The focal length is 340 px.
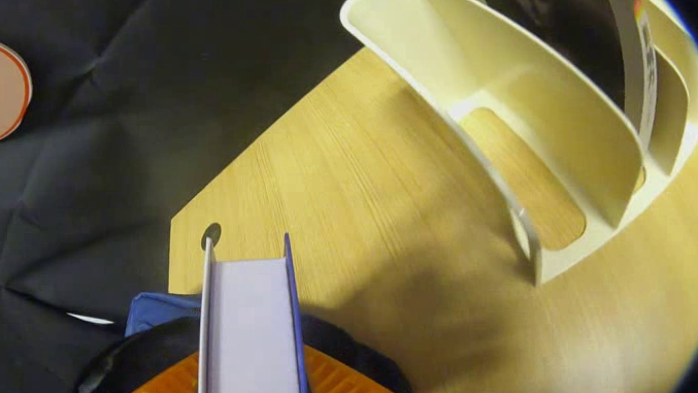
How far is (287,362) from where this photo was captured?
0.345ft

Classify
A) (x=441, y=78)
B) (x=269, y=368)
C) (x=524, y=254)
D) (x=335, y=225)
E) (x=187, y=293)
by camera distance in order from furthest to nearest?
(x=187, y=293) > (x=335, y=225) > (x=441, y=78) > (x=524, y=254) > (x=269, y=368)

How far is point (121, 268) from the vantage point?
54.5 centimetres

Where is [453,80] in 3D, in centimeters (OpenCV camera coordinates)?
(11.5, -12.9, 31.2)

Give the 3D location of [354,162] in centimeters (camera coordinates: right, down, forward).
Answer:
(0.8, -4.8, 42.4)

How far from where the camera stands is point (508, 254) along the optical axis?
0.270 meters

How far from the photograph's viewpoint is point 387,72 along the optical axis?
45.7 cm

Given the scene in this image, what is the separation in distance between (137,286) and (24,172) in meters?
0.370

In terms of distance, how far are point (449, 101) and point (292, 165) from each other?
0.848 feet

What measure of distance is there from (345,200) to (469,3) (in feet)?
0.933

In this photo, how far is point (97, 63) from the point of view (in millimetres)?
308

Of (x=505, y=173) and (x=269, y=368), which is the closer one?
(x=269, y=368)

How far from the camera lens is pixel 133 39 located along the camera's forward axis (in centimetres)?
31.2

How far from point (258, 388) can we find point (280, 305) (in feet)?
0.127

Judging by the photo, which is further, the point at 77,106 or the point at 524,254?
the point at 77,106

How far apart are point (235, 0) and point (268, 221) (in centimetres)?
34.9

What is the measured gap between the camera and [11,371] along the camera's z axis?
1.138 ft

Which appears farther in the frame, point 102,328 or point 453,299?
point 102,328

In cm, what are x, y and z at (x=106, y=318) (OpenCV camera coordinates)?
(-52.9, 32.3, 56.1)

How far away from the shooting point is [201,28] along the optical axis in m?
0.350

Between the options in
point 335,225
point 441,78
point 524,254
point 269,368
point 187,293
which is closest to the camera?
point 269,368

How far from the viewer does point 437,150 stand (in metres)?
0.361

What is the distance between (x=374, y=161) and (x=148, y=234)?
0.492 m
